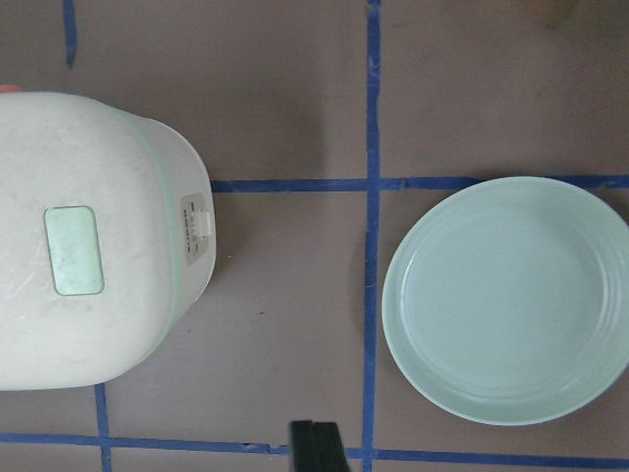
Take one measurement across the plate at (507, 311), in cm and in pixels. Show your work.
True size ≈ 20.2 cm
Opposite edges: (505, 178), (505, 424)
Apparent size = 424 - 178 = 246 px
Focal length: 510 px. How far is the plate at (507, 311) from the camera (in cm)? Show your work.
Depth = focal length × true size / apparent size = 510 × 20.2 / 246 = 41.9 cm
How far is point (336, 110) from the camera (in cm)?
40.7
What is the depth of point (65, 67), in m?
0.422
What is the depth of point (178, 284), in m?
0.294
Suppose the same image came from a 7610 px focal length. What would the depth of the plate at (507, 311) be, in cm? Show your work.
Depth = focal length × true size / apparent size = 7610 × 20.2 / 246 = 624.9 cm
